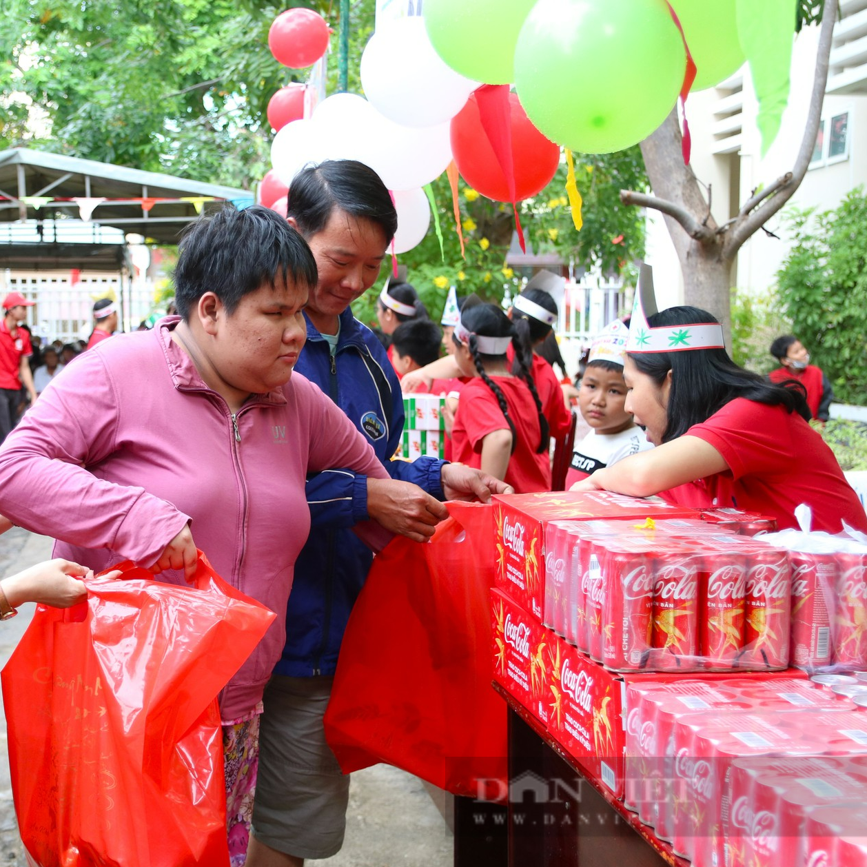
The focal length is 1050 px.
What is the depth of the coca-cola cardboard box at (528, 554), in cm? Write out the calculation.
Endpoints: (494, 518), (699, 515)
True size ≈ 40.2 cm
Size in pixels = √((699 - 494)² + (518 - 515)²) = 205 px
Depth = focal length · true size / size in pixels = 1050 · 40.2 / 205 = 205.9 cm
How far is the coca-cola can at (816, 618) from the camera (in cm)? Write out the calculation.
Endpoints: (813, 553), (816, 671)
True size ≈ 18.0 cm
Size in pixels = √((816 - 813)² + (671 - 553)²) = 118 px
Depth = focal length · true size / size in pixels = 1050 · 18.0 / 118 = 160.2 cm
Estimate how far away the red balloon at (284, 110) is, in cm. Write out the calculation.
Endpoints: (304, 84), (274, 129)
True size ≈ 31.9 cm
Size in pixels = √((304 - 274)² + (129 - 84)²) = 54 px
Depth = focal length · true size / size in pixels = 1050 · 31.9 / 54 = 620.3 cm
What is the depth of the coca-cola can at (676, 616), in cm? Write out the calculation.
Endpoints: (674, 546), (673, 671)
True size ≈ 18.8 cm
Size in pixels = √((674 - 673)² + (671 - 546)²) = 125 px
Depth = focal length · true size / size in pixels = 1050 · 18.8 / 125 = 157.9 cm
